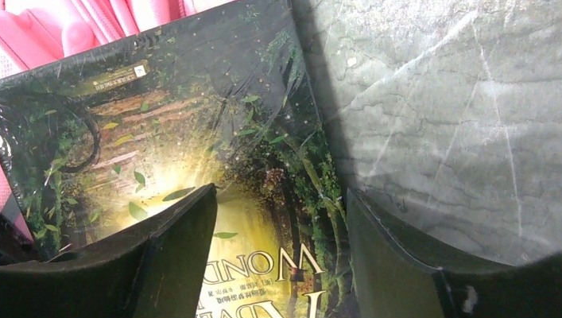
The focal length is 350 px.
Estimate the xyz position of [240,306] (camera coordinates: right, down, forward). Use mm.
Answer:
(-19, 70, 166)

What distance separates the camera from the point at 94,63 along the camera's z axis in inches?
5.75

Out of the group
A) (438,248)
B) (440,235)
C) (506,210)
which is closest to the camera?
(438,248)

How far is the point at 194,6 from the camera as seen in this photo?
160 mm

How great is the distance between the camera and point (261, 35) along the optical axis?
140 mm

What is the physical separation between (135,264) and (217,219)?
81 mm

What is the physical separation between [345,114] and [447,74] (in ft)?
0.151

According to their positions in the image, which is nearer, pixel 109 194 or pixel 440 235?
pixel 440 235

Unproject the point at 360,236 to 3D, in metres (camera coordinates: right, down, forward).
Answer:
(0.027, 0.026, 0.117)

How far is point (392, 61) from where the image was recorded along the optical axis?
0.118 meters

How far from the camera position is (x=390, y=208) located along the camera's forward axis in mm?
141

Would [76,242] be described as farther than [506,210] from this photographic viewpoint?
Yes

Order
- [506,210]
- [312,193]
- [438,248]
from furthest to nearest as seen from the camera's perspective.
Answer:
[312,193] > [506,210] > [438,248]

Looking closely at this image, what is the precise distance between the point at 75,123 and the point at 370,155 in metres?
0.127

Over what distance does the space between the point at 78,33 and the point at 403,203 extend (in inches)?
6.76

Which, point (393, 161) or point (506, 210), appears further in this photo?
point (393, 161)

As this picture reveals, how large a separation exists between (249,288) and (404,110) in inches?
4.20

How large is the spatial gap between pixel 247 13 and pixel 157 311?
11.0 cm

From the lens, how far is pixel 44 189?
159 mm

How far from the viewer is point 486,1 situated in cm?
9.0

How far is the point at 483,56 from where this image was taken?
0.095 meters

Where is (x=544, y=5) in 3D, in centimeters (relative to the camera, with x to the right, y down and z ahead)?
(6.5, -3.8, 8.1)

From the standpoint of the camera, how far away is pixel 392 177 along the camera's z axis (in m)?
0.135
